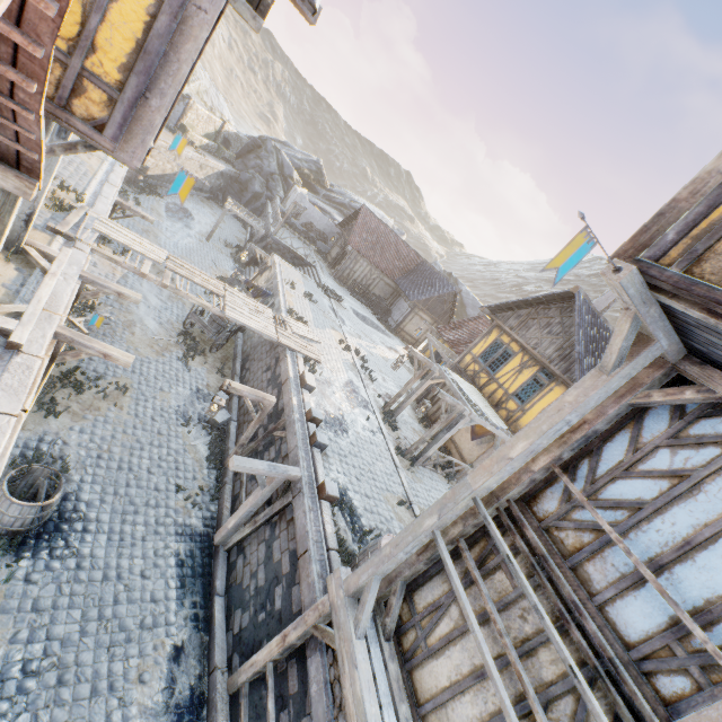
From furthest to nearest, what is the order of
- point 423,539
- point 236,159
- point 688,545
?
point 236,159, point 423,539, point 688,545

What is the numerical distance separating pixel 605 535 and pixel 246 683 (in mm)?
6864

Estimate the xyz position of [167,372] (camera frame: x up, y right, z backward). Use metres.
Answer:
(-0.44, -7.19, -13.42)

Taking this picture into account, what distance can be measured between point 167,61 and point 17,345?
5221 mm

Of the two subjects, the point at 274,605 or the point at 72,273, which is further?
the point at 72,273

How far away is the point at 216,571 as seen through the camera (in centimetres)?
891

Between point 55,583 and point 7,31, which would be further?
point 55,583

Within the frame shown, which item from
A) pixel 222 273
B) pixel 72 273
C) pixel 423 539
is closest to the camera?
pixel 423 539

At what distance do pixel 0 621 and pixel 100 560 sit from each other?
1727mm

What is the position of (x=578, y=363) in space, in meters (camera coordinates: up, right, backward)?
(-0.10, 7.83, -13.01)

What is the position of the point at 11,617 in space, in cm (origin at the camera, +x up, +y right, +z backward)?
(-440, -599, -619)

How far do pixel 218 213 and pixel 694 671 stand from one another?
1520 inches

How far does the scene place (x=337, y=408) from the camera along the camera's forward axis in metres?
13.0

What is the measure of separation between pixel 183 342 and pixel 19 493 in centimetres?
870

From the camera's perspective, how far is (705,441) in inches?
162

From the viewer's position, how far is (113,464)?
949 centimetres

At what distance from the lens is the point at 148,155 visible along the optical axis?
539cm

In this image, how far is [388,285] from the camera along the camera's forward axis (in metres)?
32.0

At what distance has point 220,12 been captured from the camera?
4746 millimetres

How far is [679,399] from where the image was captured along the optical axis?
426 centimetres

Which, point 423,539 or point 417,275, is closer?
point 423,539

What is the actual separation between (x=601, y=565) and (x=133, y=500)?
997 centimetres
